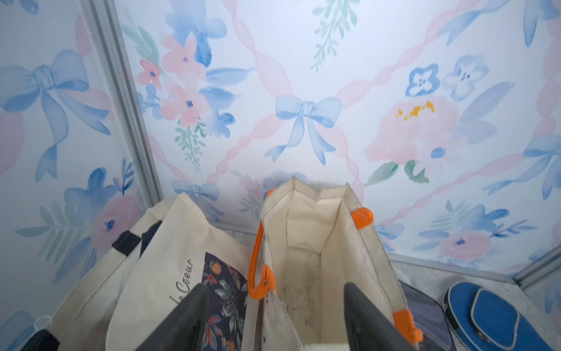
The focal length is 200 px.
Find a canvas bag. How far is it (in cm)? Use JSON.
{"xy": [324, 250], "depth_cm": 54.5}
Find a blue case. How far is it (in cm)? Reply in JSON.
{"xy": [488, 323], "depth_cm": 46.0}
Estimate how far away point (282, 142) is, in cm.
48.0
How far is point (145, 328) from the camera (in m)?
0.22
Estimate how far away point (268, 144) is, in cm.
48.7
